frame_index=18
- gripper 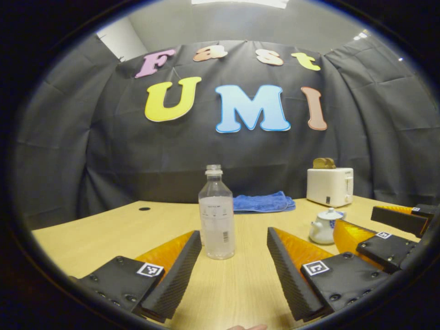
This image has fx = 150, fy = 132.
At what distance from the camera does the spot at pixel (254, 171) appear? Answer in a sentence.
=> Seen from the camera, the spot at pixel (254, 171) lies at a depth of 26.7 inches.
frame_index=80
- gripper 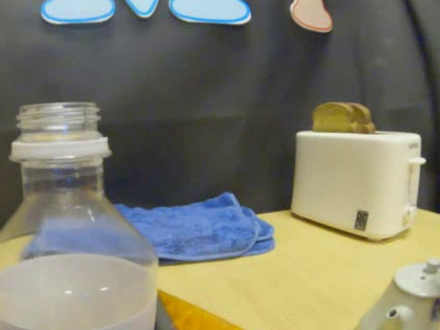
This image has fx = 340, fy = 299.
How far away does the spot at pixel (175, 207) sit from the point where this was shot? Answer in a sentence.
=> The spot at pixel (175, 207) has a depth from the camera of 22.8 inches.
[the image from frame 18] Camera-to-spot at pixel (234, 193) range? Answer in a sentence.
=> The spot at pixel (234, 193) has a depth from the camera of 27.3 inches.
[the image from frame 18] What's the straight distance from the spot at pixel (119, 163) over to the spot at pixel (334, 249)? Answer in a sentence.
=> The distance from the spot at pixel (119, 163) to the spot at pixel (334, 249) is 40.9 inches.
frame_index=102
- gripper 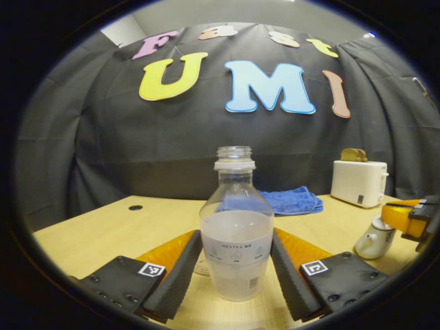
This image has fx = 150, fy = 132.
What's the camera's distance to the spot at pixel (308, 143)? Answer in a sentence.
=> In camera coordinates, the spot at pixel (308, 143) has a depth of 19.7 inches.
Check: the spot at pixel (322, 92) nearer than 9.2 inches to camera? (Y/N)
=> N.
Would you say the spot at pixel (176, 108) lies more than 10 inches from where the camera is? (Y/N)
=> Y.
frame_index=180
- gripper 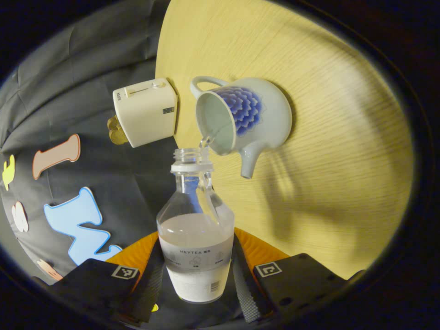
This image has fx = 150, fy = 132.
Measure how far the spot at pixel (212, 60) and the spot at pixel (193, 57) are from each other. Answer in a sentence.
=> The vector from the spot at pixel (212, 60) to the spot at pixel (193, 57) has a length of 2.5 inches.
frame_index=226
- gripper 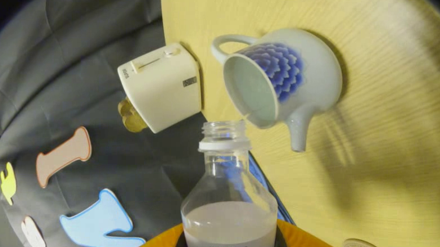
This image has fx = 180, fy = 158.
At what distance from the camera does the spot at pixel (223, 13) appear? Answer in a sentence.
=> The spot at pixel (223, 13) has a depth from the camera of 8.2 inches.
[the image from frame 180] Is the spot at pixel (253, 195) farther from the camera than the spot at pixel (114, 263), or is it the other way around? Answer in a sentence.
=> Comparing how far the spot at pixel (253, 195) and the spot at pixel (114, 263) are from the camera, the farther is the spot at pixel (253, 195).
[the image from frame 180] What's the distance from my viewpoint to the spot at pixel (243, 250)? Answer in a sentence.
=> The camera sees the spot at pixel (243, 250) at a depth of 3.8 inches.
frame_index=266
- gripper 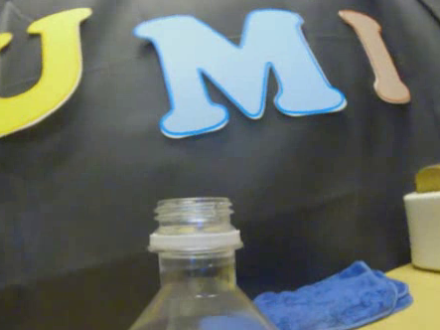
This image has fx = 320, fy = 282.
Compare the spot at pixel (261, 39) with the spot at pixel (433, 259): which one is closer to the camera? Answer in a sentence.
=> Of the spot at pixel (433, 259) and the spot at pixel (261, 39), the one nearer the lens is the spot at pixel (433, 259).
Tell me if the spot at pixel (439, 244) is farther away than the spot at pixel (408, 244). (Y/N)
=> N.
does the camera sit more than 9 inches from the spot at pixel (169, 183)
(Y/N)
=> Y.
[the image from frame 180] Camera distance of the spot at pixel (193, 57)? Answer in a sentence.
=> The camera is separated from the spot at pixel (193, 57) by 8.1 inches.
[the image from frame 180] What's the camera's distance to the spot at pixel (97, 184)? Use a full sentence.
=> The camera's distance to the spot at pixel (97, 184) comes out to 14.7 inches.
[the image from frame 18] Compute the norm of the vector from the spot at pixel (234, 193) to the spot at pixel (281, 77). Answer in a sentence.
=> The estimated distance from the spot at pixel (281, 77) to the spot at pixel (234, 193) is 32.6 inches.
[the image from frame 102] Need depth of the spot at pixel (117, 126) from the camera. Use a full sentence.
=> The camera's distance to the spot at pixel (117, 126) comes out to 22.7 inches.
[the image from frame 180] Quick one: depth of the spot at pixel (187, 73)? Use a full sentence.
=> The camera's distance to the spot at pixel (187, 73) comes out to 9.9 inches.
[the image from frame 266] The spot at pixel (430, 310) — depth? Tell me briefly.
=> The depth of the spot at pixel (430, 310) is 14.4 inches.
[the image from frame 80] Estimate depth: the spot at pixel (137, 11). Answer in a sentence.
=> Along the camera's viewing axis, the spot at pixel (137, 11) is 19.5 inches out.
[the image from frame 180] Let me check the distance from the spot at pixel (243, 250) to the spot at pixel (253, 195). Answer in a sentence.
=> The distance separating the spot at pixel (243, 250) and the spot at pixel (253, 195) is roughly 7.0 inches.
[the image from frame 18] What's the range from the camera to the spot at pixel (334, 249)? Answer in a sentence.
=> By my estimate, the spot at pixel (334, 249) is 7.4 inches from the camera.
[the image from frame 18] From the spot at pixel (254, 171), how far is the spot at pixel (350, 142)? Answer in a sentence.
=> The Euclidean distance from the spot at pixel (254, 171) to the spot at pixel (350, 142) measures 27.0 inches.
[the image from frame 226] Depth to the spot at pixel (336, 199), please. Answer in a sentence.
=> The spot at pixel (336, 199) appears at a camera distance of 7.9 inches.
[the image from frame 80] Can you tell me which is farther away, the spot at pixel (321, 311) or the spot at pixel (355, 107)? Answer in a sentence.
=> Measured from the camera, the farther of the spot at pixel (321, 311) and the spot at pixel (355, 107) is the spot at pixel (355, 107).
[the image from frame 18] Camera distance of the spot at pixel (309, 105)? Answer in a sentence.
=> The distance between the lens and the spot at pixel (309, 105) is 26.4 inches.
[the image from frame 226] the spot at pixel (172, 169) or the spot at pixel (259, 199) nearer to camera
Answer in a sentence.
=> Of the spot at pixel (259, 199) and the spot at pixel (172, 169), the one nearer the lens is the spot at pixel (259, 199).
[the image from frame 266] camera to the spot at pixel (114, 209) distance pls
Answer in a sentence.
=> The spot at pixel (114, 209) appears at a camera distance of 19.7 inches.
